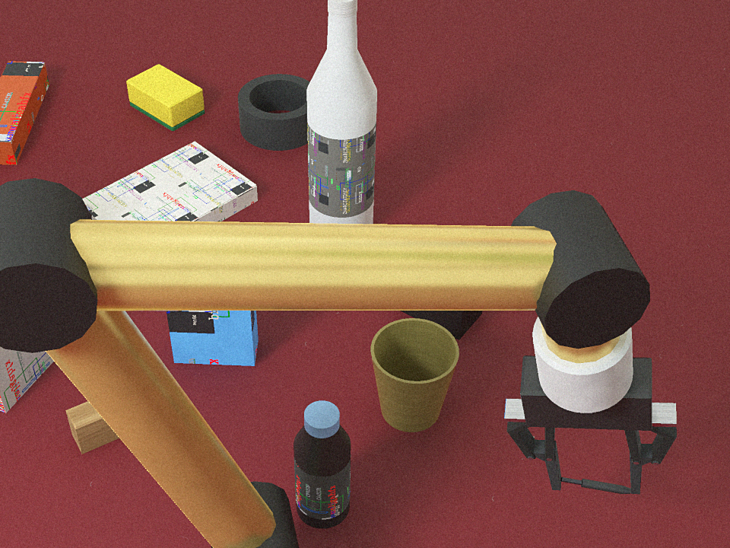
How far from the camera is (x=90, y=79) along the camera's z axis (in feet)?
4.89

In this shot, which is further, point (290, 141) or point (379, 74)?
point (379, 74)

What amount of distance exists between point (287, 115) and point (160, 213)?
21.9cm

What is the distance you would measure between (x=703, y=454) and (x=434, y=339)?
28.4 cm

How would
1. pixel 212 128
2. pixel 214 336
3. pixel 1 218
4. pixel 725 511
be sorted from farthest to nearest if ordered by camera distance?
pixel 212 128 → pixel 214 336 → pixel 725 511 → pixel 1 218

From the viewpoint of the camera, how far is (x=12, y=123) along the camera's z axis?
1.35 metres

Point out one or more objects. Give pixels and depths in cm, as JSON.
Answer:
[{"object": "book", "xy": [176, 190], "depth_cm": 128.1}, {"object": "plug", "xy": [598, 485], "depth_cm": 90.7}]

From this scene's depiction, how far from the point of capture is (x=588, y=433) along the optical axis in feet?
3.47

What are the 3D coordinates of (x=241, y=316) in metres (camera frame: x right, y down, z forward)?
(-0.123, 0.042, 1.062)

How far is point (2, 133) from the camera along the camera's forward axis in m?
1.33

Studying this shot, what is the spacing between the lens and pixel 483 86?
1.50 meters

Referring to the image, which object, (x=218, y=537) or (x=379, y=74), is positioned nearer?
(x=218, y=537)

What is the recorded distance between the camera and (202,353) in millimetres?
1102

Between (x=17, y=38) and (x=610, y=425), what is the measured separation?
1.13 m

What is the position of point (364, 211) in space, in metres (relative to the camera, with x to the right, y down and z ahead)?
(0.000, -0.072, 1.235)

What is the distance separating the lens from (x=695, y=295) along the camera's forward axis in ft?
3.94

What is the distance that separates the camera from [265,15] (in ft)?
5.34

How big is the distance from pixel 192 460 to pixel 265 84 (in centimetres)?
78.3
